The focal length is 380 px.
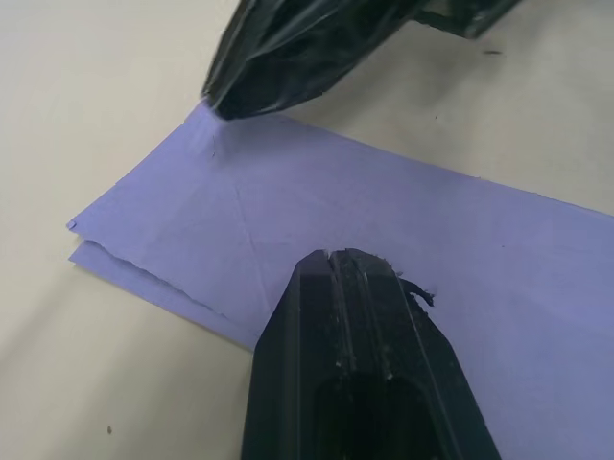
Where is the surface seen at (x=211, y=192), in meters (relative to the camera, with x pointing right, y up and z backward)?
(-0.028, 0.011, -0.111)

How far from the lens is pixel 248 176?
115 mm

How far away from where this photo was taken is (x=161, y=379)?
0.282 feet

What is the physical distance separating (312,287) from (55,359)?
6.7 cm

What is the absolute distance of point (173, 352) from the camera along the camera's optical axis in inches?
3.50

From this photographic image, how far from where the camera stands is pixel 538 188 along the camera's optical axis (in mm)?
115

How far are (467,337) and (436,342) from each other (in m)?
0.032

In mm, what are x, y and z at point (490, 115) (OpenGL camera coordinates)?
(66, 41, -134)

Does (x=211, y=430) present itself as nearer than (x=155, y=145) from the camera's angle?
Yes

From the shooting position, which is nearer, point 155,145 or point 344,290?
point 344,290

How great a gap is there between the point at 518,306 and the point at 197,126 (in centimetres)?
10.9

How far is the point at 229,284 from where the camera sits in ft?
0.312

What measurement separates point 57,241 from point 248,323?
0.061 meters

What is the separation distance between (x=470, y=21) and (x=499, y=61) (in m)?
0.051

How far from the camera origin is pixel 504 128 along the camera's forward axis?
130 mm

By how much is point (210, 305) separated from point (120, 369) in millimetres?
25

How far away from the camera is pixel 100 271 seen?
9.9cm

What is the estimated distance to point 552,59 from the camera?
151mm

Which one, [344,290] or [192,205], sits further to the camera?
[192,205]

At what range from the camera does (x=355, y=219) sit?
0.355 feet

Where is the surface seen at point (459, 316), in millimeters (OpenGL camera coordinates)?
(37, -22, -92)
